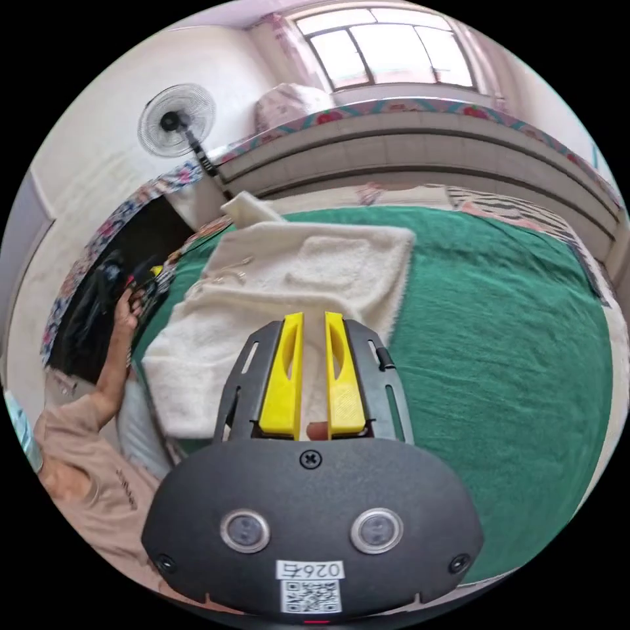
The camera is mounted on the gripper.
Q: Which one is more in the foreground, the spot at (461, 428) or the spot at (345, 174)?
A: The spot at (461, 428)
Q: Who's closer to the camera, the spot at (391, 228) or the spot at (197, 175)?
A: The spot at (391, 228)
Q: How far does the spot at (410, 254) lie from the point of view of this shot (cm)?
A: 39.2 cm
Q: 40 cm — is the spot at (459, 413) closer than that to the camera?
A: Yes
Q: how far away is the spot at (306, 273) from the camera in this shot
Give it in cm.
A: 47.4 cm
